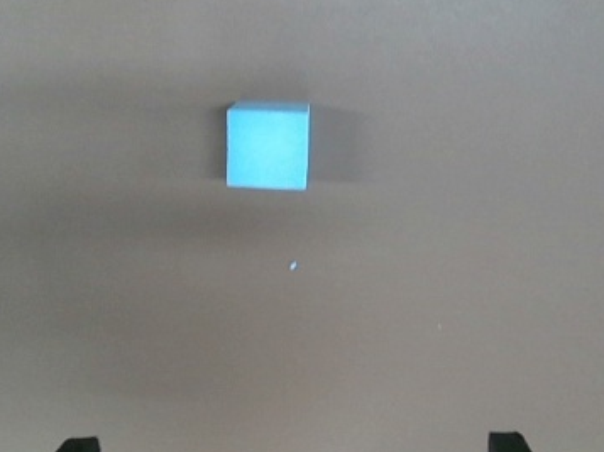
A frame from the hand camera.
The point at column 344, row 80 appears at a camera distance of 53.5 centimetres.
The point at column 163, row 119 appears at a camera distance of 55.0 centimetres.
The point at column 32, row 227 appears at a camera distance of 58.2 centimetres.
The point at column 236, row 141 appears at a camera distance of 49.5 centimetres.
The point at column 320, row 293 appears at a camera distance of 59.2 centimetres.
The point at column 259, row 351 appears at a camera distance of 61.2 centimetres.
